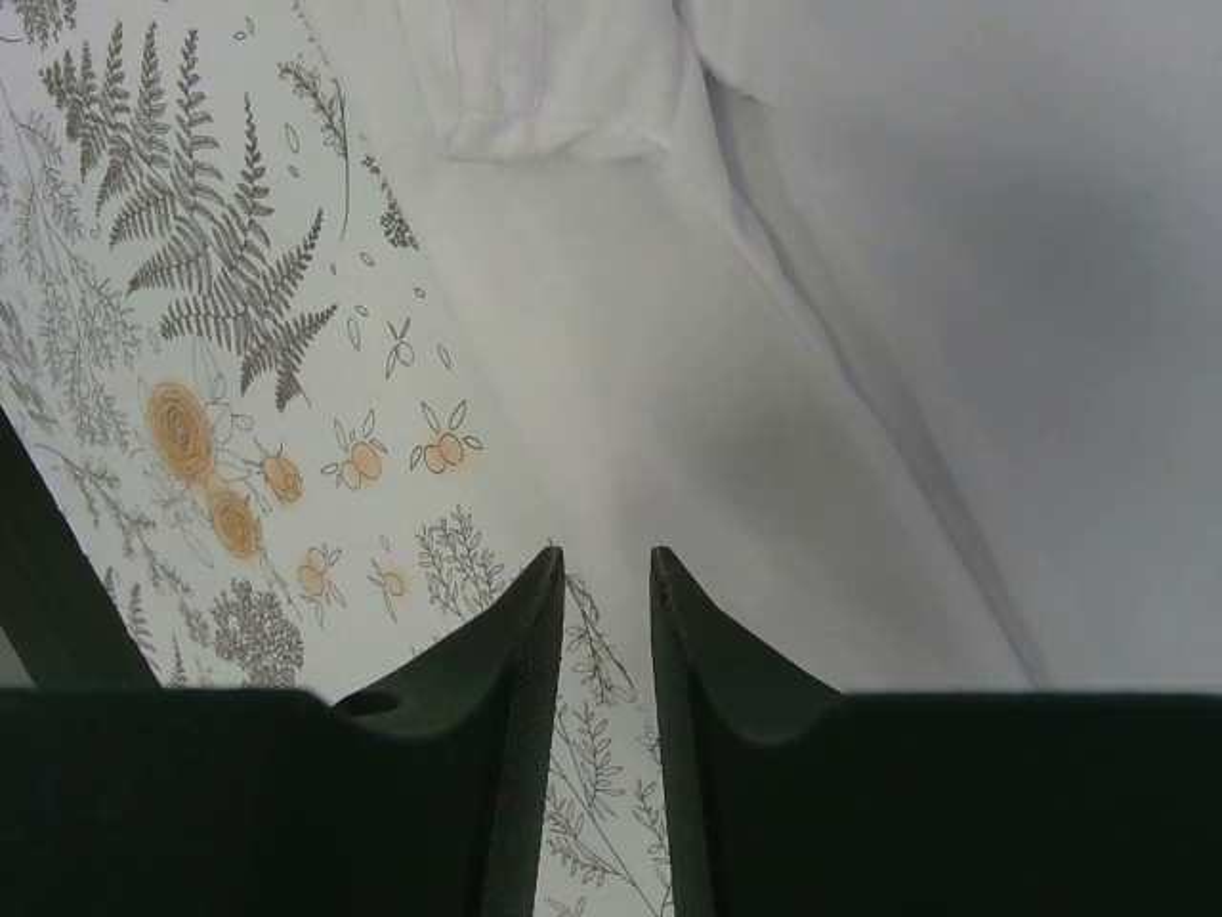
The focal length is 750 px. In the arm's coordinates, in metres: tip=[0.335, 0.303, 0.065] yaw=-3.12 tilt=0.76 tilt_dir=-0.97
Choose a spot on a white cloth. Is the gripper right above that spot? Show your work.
White cloth: pixel (684, 411)
Spot straight below the gripper: (694, 499)
Offset right in the picture ≈ -0.004 m
Offset up in the picture ≈ 0.023 m
Picture right, in the arm's axes = (cos(yaw), sin(yaw)) = (cos(-3.12), sin(-3.12)) = (-1.000, -0.022)
Picture up, in the arm's axes = (-sin(yaw), cos(yaw)) = (0.022, -1.000)
Move = offset right × picture right + offset up × picture up = -0.004 × (-1.000, -0.022) + 0.023 × (0.022, -1.000) = (0.005, -0.023) m
New position = tip + move = (0.335, 0.303) + (0.005, -0.023) = (0.340, 0.280) m
Distance to move = √(0.005² + (-0.023)²) = 0.024 m
Lined up (within 0.02 m)? 0.024 ≥ 0.02, so no
